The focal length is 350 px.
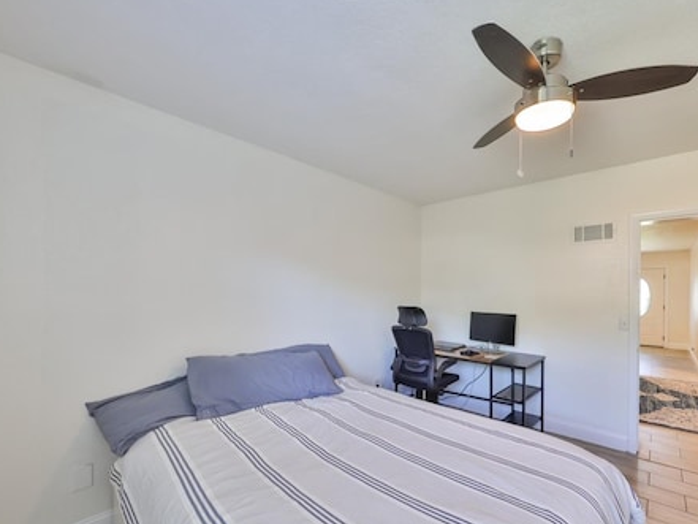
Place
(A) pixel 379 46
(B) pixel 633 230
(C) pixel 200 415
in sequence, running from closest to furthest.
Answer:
(A) pixel 379 46, (C) pixel 200 415, (B) pixel 633 230

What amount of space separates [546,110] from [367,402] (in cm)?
190

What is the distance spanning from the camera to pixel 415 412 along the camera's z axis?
197cm

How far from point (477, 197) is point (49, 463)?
161 inches

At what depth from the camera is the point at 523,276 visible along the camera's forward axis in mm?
3475

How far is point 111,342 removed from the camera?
7.04ft

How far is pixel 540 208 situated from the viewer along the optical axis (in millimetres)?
3392

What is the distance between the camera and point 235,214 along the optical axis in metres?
2.73

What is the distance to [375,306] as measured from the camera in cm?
375

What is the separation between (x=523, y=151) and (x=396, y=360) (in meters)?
2.21

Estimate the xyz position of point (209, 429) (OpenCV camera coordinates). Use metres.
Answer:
(-0.72, 0.90, 1.84)

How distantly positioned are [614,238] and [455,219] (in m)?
1.67

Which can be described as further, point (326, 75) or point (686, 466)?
point (686, 466)

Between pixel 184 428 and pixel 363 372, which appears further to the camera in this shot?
pixel 363 372

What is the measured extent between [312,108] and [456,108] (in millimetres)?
884

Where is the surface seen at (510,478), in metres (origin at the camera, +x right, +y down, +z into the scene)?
(0.64, 0.85, 1.22)

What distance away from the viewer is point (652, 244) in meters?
6.38

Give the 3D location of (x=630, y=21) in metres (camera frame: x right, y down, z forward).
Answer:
(1.18, -0.99, 1.40)

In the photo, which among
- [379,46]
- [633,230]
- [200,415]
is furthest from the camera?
[633,230]

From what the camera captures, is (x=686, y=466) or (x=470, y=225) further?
(x=470, y=225)

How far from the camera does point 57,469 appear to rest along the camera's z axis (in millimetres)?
1934

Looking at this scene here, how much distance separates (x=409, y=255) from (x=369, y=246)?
75 centimetres

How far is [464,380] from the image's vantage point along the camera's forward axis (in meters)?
3.84
